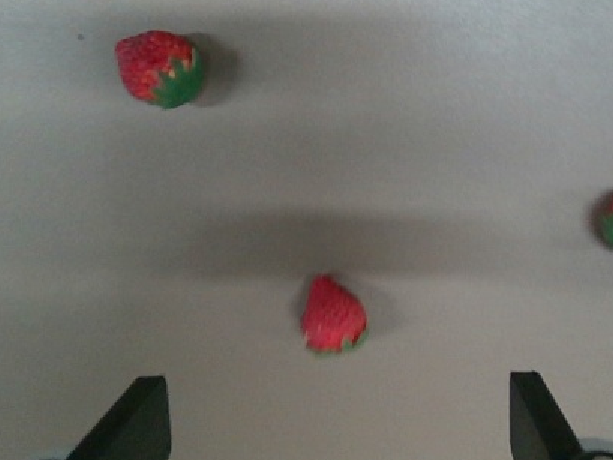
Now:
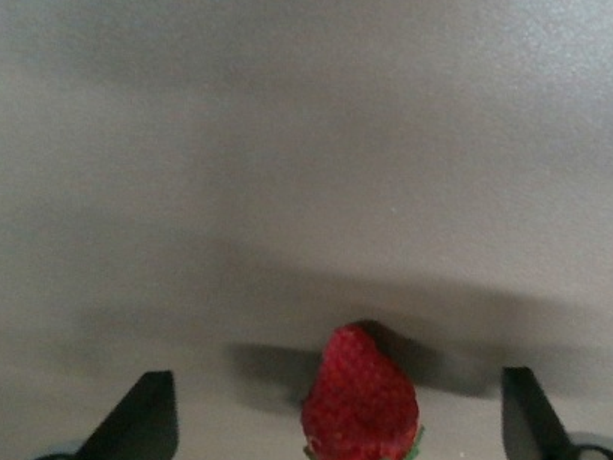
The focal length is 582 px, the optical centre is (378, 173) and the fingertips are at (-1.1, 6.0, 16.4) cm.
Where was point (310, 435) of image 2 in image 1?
[309, 332]
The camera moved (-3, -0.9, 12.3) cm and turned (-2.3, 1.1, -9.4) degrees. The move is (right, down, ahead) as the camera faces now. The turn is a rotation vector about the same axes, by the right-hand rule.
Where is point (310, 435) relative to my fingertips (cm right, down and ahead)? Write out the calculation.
Same point in image 1: (309, 332)
Lens distortion: small
Corrected for the turn = (309, 332) rotated by (2.3, -1.1, 9.4) degrees = (275, 294)
Shift in y = 294 - 435 = -141 px
Pixels from centre = 294 - 173 = 121 px
Depth = (focal length * move down - pixels from centre * move ahead) / shift = (582 * (-0.9) - 121 * 12.3) / (-141) = (-523.8 - 1488.3) / (-141) = -2012.1 / (-141) = 14.3 cm
Right of the camera = (x - centre x) * depth / focal length = (310 - 378) * 14.3 / 582 = -1.7 cm
Down from the camera = (y - centre y) * depth / focal length = (435 - 173) * 14.3 / 582 = 6.4 cm
From the fingertips = (right, down, depth) - fingertips = (-1.7, 6.4, 14.3) - (-1.1, 6.0, 16.4) = (-0.6, 0.4, -2.1) cm
Would the fingertips close on that exact spot? yes
